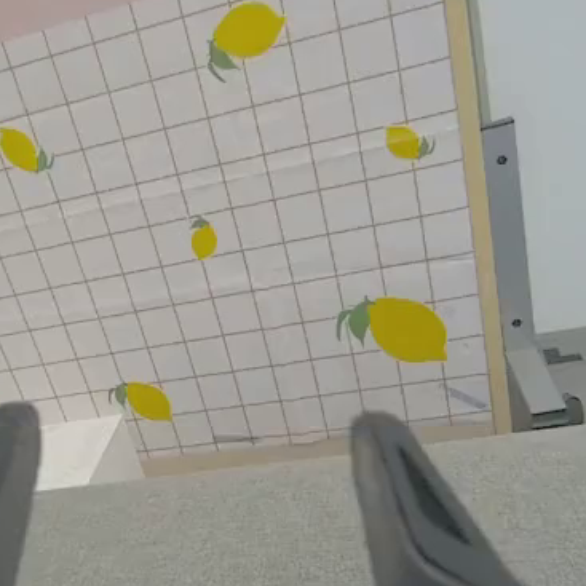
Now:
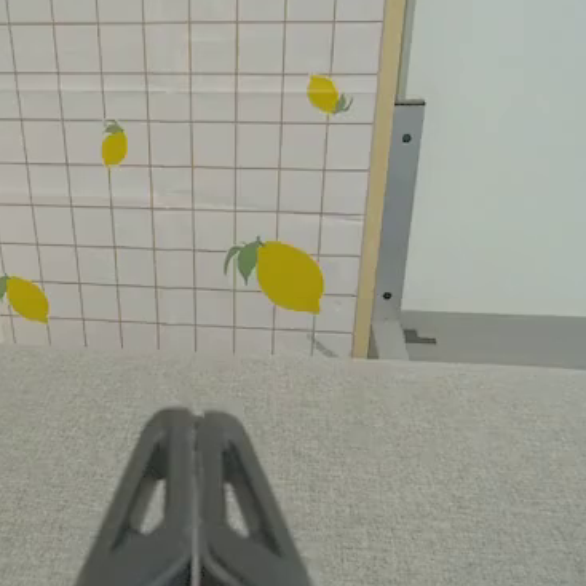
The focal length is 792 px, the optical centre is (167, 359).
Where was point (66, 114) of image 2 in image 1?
[151, 219]
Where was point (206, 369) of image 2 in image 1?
[336, 485]
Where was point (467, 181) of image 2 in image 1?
[581, 188]
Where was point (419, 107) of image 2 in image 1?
[508, 126]
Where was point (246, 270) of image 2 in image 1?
[360, 331]
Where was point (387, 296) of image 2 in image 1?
[516, 323]
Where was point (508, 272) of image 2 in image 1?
out of view
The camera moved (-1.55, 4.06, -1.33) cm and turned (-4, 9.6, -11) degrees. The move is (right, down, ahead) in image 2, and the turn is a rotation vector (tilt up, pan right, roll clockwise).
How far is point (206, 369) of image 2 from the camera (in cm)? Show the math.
Same point in image 1: (336, 485)
Lens distortion: small
Without the rotation = (336, 485) rotated by (4, -9.6, 11) degrees = (180, 444)
Parallax in y = 444 - 369 = 75 px
Pixels from centre = 444 - 359 = 85 px
Depth = (focal length * move down - pixels from centre * move ahead) / parallax = (792 * 4.06 - 85 * (-1.33)) / 75 = (3215.52 - (-113.05)) / 75 = 3328.57 / 75 = 44.4 cm
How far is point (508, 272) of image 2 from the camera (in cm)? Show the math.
Same point in image 1: out of view, so can't triangulate
Depth by eye: about 106.4 cm
